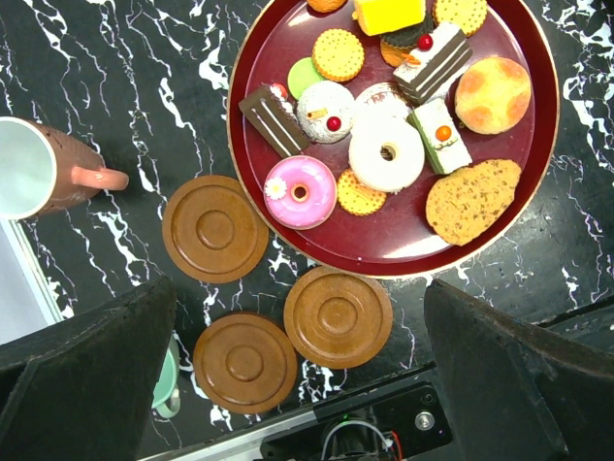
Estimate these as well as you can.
Prompt: Looking at this photo, which side of the white doughnut seen at x=382, y=133 holds the pinkish cup, left or right?
Response: left

Prompt: If the camera turned away from the pinkish cup by mistake, from which edge of the view would the pinkish cup leave, right or left?
Response: left

